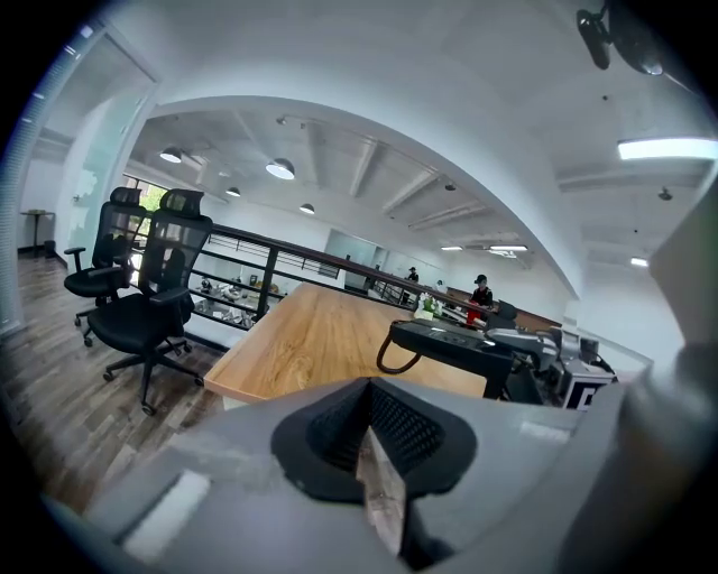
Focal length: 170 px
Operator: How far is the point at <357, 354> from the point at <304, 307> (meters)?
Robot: 0.337 meters
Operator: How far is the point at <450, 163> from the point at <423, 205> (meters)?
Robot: 3.736 meters
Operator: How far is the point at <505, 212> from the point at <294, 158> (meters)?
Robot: 4.798 meters
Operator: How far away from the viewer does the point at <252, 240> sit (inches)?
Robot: 43.5 inches
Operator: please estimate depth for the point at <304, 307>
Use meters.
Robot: 0.691 meters
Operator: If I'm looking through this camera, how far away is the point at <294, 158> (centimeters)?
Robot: 362.7 centimeters
